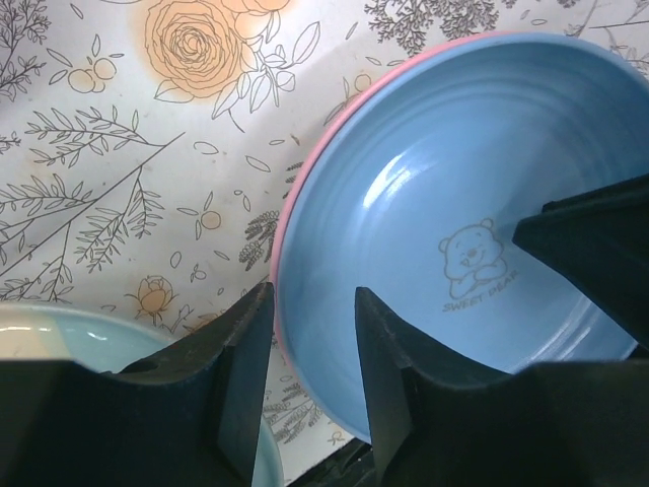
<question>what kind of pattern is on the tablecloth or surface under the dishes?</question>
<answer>flowers and leafy branches</answer>
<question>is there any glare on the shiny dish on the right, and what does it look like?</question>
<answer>yes, a small bright white streak</answer>
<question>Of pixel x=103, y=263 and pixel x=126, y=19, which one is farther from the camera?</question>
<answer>pixel x=103, y=263</answer>
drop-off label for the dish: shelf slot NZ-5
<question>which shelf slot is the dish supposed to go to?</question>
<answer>the dish should go to shelf slot NZ-5.</answer>
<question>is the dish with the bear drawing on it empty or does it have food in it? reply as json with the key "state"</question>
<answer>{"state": "empty"}</answer>
